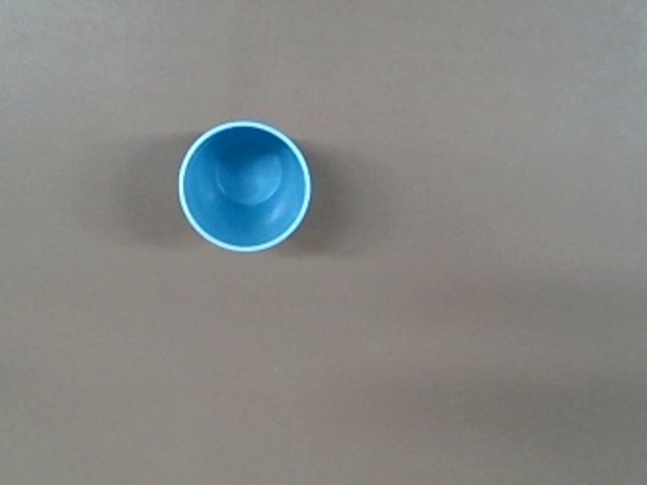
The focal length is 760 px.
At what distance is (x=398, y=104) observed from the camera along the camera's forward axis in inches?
21.66

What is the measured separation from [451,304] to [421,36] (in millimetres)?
200

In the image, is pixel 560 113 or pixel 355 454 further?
pixel 355 454

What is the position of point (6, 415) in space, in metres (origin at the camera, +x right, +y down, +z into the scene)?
(-0.248, 0.136, 0.578)

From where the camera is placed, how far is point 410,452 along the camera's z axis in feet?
1.97

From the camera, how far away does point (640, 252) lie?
57.8cm

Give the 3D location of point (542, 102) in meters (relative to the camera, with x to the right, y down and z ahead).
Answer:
(0.159, -0.102, 0.554)

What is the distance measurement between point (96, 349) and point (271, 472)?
16.9 cm

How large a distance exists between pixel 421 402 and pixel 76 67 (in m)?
0.36

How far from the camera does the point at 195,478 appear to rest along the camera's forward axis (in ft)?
1.95

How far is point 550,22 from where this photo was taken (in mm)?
545

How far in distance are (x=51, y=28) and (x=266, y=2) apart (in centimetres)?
15.2

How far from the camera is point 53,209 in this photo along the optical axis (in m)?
0.55

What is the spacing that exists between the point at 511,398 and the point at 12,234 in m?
0.40

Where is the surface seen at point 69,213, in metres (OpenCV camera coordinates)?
(-0.189, -0.022, 0.553)

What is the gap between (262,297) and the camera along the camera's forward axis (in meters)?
0.57

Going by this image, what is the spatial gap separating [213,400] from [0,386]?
0.541 feet

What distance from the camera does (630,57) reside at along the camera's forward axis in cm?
55.1

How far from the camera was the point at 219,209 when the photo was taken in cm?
52.6

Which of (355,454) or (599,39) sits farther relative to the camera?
(355,454)

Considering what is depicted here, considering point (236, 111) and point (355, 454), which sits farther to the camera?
point (355, 454)
